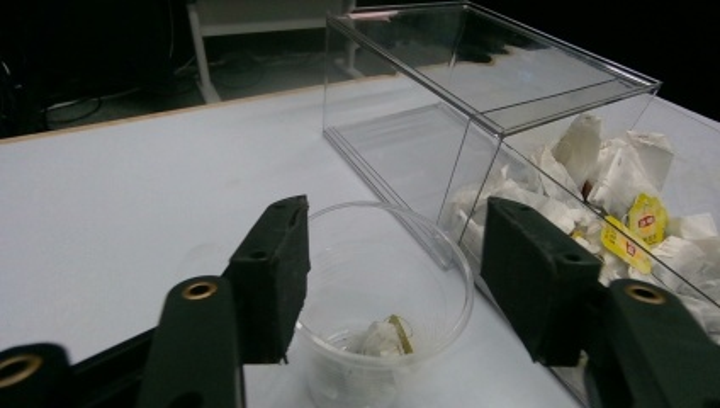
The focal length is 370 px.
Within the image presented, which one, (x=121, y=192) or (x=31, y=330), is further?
(x=121, y=192)

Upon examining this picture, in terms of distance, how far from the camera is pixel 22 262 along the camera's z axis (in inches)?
8.82

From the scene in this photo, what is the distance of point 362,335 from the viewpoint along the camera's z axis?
0.630 feet

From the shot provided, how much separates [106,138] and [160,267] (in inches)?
6.47

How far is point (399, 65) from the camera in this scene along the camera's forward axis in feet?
0.74

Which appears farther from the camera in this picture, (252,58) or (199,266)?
(252,58)

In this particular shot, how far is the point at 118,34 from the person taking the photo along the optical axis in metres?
1.30

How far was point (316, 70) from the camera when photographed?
1846mm

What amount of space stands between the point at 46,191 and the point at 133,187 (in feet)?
0.19

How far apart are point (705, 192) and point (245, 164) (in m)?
0.43

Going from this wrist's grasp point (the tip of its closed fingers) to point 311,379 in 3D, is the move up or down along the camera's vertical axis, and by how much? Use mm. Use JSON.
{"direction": "down", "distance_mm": 86}

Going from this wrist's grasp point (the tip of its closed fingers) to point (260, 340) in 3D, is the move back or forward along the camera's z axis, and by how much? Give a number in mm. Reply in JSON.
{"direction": "back", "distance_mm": 38}

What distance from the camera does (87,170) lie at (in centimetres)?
28.9

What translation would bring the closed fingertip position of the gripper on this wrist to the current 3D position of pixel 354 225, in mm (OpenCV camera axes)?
(-13, 3, 48)

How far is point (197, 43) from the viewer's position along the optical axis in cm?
144.7

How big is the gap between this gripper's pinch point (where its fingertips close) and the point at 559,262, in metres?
0.05

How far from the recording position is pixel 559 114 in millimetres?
196

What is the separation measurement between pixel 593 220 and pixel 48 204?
36.4 cm

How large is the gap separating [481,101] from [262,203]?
0.24 metres

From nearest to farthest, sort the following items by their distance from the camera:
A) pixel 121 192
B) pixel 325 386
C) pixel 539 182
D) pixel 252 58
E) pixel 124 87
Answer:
pixel 325 386, pixel 539 182, pixel 121 192, pixel 124 87, pixel 252 58

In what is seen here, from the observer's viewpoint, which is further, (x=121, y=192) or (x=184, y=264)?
(x=121, y=192)

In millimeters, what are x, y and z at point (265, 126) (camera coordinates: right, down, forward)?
(-90, -75, 358)

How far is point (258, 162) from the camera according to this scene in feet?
1.04

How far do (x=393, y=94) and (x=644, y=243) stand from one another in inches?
7.23

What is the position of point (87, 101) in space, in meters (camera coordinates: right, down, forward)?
(-1.108, -0.418, 1.490)

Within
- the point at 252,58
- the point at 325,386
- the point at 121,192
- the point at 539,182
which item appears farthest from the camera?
the point at 252,58

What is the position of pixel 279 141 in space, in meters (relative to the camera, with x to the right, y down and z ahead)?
(-0.073, -0.057, 0.342)
